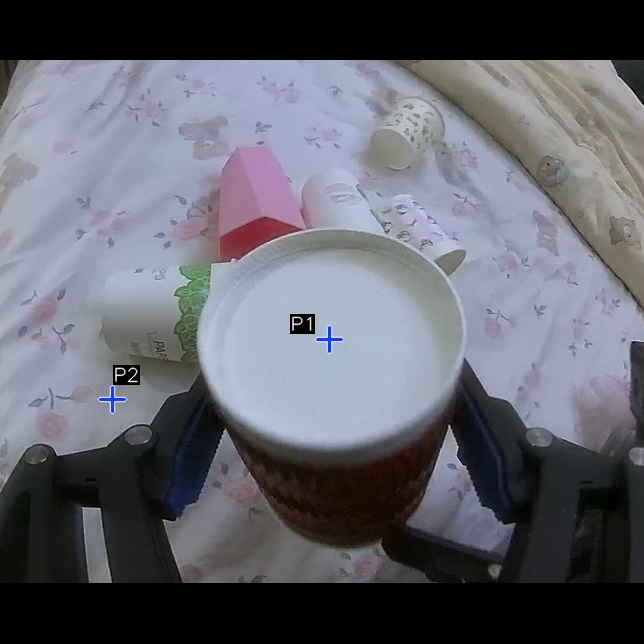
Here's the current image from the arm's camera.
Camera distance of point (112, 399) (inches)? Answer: 8.6 inches
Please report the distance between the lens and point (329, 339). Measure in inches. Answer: 3.1 inches
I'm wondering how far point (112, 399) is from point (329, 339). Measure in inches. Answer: 8.0 inches
